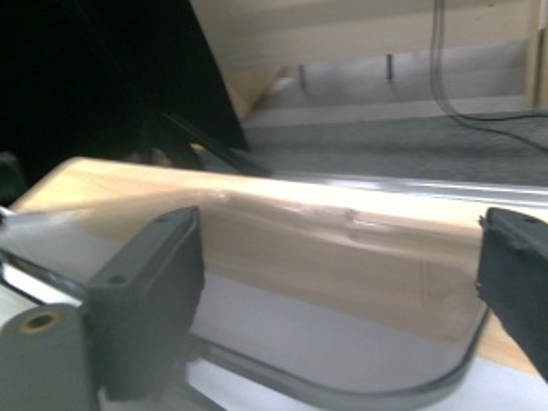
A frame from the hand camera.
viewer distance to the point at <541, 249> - 68 mm.
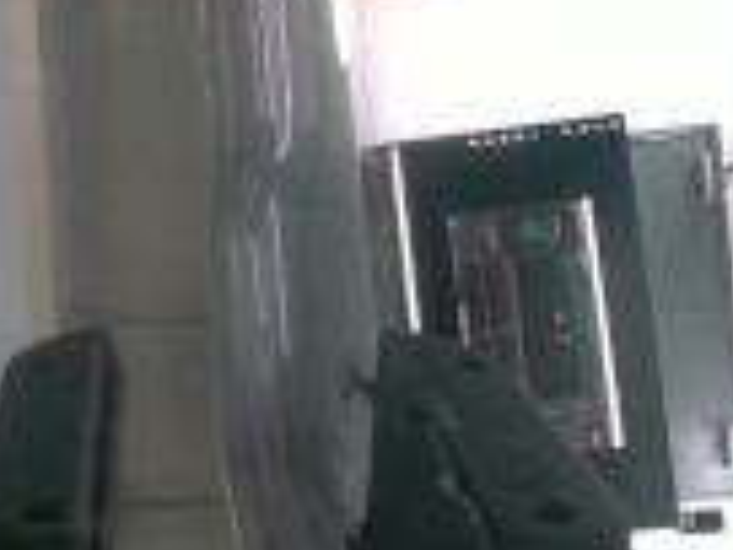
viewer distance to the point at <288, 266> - 96 mm.
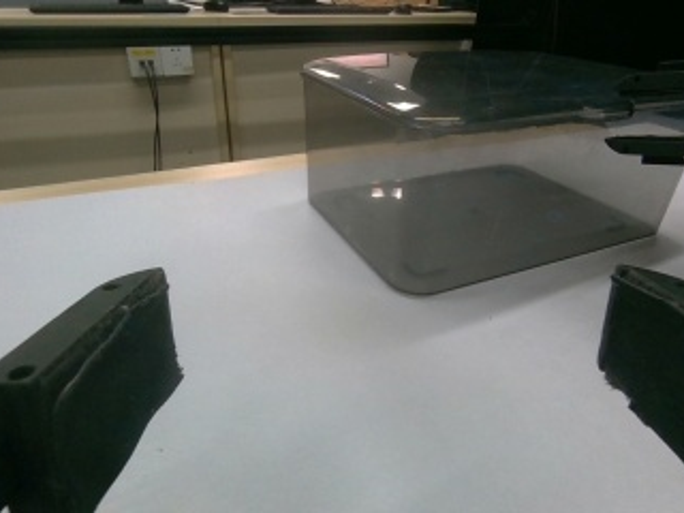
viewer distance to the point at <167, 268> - 286 mm.
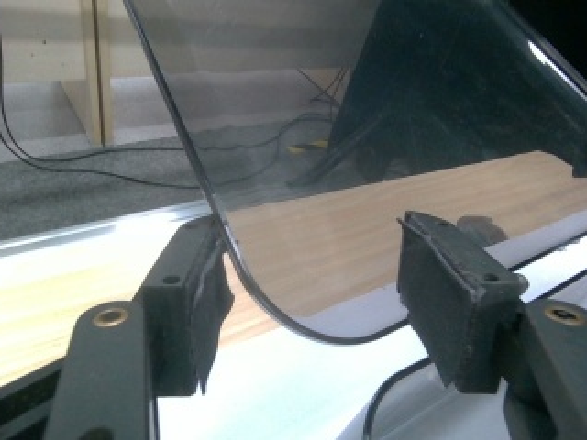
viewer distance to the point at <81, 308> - 194 mm.
